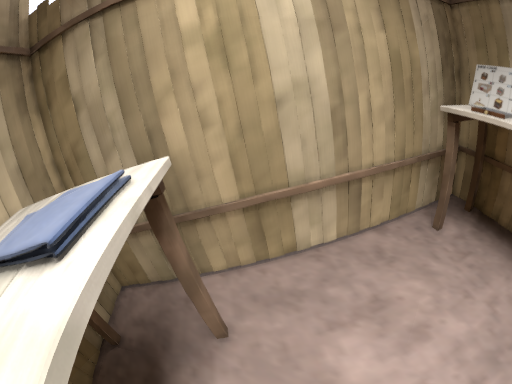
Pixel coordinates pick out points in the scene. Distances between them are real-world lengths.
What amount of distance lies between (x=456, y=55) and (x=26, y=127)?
255.3cm

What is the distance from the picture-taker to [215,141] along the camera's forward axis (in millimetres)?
943

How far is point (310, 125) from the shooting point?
984 millimetres

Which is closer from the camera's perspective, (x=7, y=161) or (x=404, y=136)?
(x=7, y=161)

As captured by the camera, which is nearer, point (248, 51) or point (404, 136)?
point (248, 51)

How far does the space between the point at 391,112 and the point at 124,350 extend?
1.85 m

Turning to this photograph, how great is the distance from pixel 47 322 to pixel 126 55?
0.99 metres

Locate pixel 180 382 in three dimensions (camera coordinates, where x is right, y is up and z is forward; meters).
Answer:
(-0.305, -0.769, 0.637)

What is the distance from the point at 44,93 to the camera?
67.4 cm

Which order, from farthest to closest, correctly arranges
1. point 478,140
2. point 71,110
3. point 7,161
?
1. point 478,140
2. point 71,110
3. point 7,161

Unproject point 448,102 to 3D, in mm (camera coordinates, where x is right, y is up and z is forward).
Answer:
(1295, 602, 1025)

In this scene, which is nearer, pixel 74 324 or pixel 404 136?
pixel 74 324

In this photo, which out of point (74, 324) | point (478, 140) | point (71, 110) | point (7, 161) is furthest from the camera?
point (478, 140)

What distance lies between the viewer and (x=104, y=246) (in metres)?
0.21

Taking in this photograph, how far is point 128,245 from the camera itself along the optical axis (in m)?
1.08

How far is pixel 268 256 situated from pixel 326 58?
1087 mm

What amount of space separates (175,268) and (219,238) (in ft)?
1.72

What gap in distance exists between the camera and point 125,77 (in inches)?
29.79

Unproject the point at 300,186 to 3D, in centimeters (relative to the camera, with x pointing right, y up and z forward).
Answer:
(21.6, 2.7, 107.5)

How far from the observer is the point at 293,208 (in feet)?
3.75

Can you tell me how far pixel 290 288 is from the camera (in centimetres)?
103.1

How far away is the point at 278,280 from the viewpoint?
1096 mm

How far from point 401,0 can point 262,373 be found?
1936 millimetres
